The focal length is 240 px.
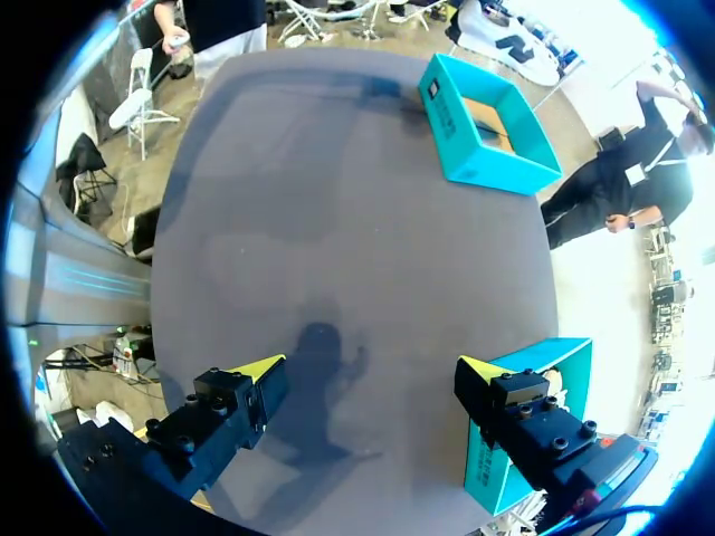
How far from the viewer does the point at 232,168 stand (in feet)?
1.28

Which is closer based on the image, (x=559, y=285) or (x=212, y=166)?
(x=212, y=166)

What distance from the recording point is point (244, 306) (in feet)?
1.18

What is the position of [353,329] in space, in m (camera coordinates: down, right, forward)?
(0.095, -0.034, 0.394)

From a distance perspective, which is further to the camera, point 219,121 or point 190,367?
point 219,121

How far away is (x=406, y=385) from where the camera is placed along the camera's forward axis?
39.6 centimetres

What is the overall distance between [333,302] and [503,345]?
14.98 inches

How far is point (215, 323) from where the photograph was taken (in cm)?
34.2

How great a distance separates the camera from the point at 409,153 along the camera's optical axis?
476 mm

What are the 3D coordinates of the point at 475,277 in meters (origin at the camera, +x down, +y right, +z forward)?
(0.006, 0.213, 0.460)

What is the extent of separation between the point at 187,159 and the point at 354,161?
0.40 meters

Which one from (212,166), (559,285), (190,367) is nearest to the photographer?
(190,367)

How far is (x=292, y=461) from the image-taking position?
0.33 metres

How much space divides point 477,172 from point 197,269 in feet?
1.97

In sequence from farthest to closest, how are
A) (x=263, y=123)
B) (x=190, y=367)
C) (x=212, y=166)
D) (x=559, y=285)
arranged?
(x=559, y=285)
(x=263, y=123)
(x=212, y=166)
(x=190, y=367)

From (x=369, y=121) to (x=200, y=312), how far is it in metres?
0.54

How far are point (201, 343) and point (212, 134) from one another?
467mm

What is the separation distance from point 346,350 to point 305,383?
0.312 ft

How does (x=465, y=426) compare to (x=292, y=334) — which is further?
(x=465, y=426)

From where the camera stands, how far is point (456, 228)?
46.8 cm

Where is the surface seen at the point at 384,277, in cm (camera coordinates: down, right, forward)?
(0.5, 2.1, 41.9)

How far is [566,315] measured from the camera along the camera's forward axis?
154.5cm

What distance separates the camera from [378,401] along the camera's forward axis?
38.2cm
